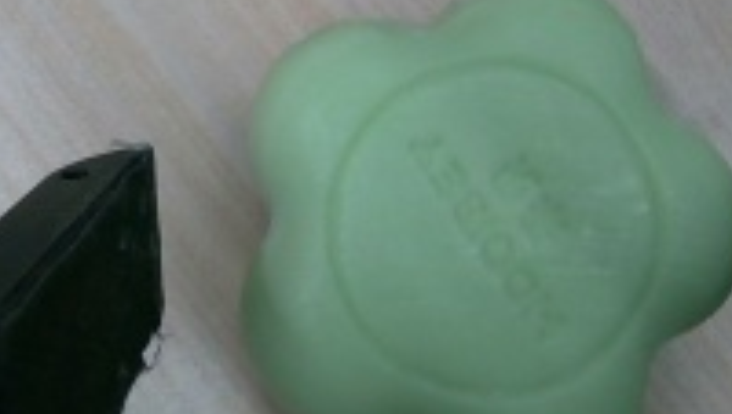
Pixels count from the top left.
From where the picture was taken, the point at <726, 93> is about 13 centimetres away.
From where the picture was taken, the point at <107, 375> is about 8 centimetres away.
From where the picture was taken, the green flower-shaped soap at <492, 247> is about 9 centimetres away.
